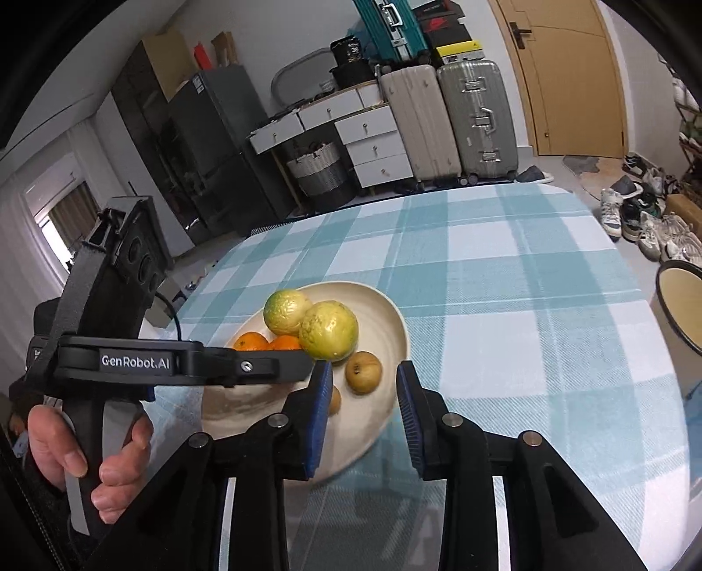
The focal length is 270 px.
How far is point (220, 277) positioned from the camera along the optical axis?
1.659 feet

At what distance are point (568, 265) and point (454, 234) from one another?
15.1cm

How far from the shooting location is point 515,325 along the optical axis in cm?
20.2

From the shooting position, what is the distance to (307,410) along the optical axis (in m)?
0.086

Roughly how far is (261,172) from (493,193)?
2.193m

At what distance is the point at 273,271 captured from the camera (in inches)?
16.81

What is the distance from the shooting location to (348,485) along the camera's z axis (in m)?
0.158

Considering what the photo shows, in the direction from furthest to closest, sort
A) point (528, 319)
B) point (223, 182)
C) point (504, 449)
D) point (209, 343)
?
point (223, 182) → point (209, 343) → point (528, 319) → point (504, 449)

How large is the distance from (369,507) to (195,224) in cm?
345.3

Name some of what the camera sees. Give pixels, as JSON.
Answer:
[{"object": "wooden door", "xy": [570, 74]}]

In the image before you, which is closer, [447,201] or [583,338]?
[583,338]

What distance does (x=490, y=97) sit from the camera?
39.76 inches

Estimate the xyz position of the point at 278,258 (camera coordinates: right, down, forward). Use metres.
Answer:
(-0.148, -0.078, 0.453)

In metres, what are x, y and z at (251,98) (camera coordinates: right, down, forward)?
(-1.053, -1.940, 1.833)

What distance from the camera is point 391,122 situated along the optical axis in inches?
53.27

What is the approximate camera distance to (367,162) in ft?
5.352

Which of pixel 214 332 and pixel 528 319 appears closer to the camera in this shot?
pixel 528 319

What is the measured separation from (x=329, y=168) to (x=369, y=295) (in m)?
1.808
